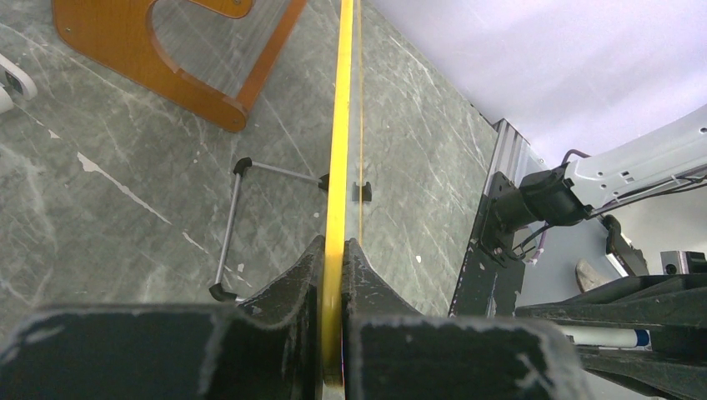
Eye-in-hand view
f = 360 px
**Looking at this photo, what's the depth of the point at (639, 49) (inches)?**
24.8 in.

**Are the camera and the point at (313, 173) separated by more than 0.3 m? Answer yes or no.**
Yes.

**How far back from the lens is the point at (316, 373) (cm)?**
8.0 cm.

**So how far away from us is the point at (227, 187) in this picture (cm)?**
38.0 cm.

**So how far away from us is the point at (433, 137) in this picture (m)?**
0.637 m.

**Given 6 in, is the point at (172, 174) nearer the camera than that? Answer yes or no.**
No.

